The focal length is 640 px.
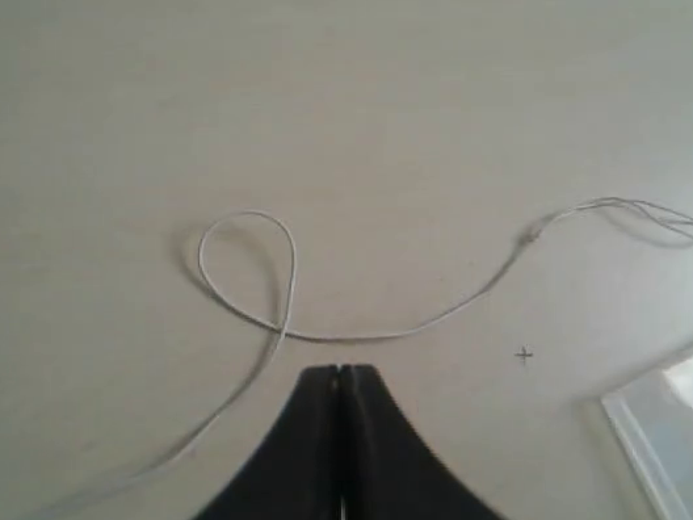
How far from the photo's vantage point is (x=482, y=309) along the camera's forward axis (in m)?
0.342

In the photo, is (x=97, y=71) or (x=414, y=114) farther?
(x=414, y=114)

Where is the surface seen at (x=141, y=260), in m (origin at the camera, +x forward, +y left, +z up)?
(0.294, 0.094, 0.000)

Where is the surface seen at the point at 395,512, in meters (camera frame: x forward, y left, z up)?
(0.072, -0.005, -0.028)

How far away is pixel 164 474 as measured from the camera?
10.52 inches

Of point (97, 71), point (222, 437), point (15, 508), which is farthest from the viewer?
point (97, 71)

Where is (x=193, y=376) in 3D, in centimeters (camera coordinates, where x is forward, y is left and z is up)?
(28.4, 6.7, -5.1)

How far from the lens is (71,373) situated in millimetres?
269

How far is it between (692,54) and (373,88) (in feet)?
0.848

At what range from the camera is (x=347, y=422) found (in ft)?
0.317

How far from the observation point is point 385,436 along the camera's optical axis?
90 millimetres

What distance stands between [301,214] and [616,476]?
204mm

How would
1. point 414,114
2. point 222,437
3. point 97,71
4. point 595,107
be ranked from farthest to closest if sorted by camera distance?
point 595,107 > point 414,114 > point 97,71 > point 222,437

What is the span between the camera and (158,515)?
26.2 centimetres

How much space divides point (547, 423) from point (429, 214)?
122mm

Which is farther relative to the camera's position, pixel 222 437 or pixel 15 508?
pixel 222 437

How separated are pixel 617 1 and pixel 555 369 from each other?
28.5cm

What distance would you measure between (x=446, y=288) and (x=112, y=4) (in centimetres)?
23.0

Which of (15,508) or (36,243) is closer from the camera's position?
(15,508)

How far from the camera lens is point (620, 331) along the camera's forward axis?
364 millimetres

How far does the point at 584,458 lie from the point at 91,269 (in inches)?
9.99

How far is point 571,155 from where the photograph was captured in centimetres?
40.0

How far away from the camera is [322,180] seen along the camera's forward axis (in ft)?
1.111
